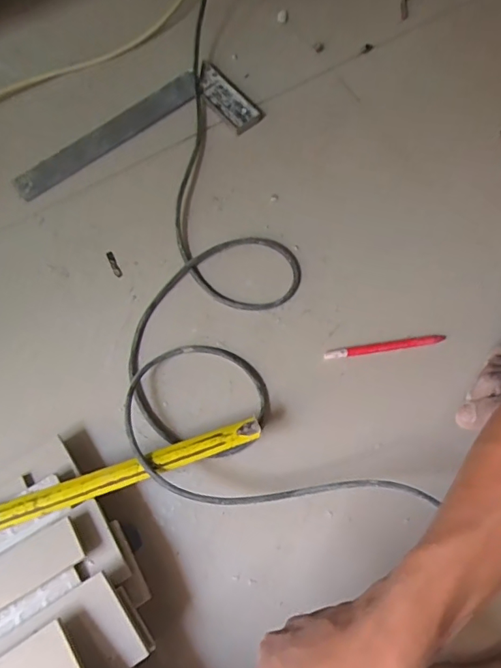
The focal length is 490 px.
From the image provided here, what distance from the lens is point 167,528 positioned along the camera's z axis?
478 mm

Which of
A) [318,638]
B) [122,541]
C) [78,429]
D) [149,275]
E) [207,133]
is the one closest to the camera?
[318,638]

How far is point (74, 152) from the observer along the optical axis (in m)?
0.614

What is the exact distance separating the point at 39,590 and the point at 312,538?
0.248 meters

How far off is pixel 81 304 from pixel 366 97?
46.5 cm

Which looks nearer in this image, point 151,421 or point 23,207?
point 151,421

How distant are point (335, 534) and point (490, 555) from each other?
0.748 ft

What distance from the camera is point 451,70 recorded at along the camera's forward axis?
729mm

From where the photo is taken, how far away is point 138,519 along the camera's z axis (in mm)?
479

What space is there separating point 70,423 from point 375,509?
1.059ft

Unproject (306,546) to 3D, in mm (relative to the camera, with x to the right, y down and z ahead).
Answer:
(54, 207, 474)

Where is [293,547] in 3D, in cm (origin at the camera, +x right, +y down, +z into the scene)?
(4.1, 20.8, 47.3)

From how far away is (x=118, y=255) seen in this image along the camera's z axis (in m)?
0.576

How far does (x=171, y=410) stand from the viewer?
51.5cm

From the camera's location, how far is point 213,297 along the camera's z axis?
55.7cm

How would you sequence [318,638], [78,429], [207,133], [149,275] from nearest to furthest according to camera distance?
1. [318,638]
2. [78,429]
3. [149,275]
4. [207,133]

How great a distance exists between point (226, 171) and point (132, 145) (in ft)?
0.406

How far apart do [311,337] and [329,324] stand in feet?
0.086

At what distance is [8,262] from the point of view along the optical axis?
570 millimetres

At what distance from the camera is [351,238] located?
23.43 inches

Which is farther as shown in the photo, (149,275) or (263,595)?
(149,275)

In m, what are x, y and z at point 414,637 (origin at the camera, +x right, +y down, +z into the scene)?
(0.088, 0.162, 0.260)
